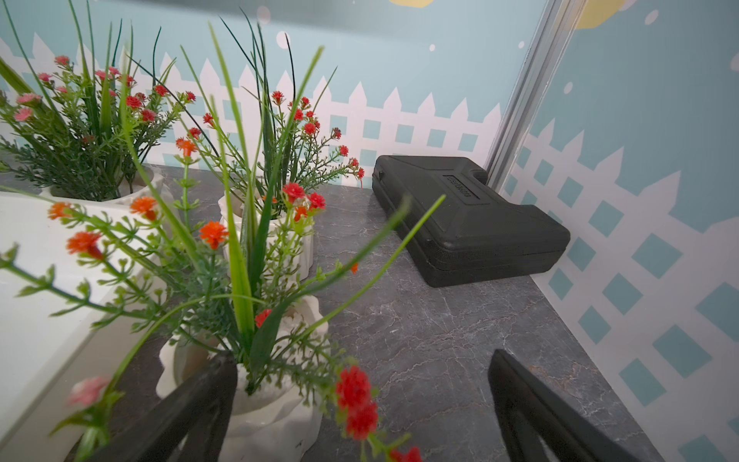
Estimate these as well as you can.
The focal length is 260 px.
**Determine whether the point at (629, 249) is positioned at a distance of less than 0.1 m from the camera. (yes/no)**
no

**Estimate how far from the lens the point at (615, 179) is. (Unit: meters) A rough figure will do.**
0.29

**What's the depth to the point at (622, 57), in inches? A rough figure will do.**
12

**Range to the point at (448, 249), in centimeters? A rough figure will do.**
27

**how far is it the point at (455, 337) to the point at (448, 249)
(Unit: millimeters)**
79

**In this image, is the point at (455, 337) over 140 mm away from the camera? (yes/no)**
yes

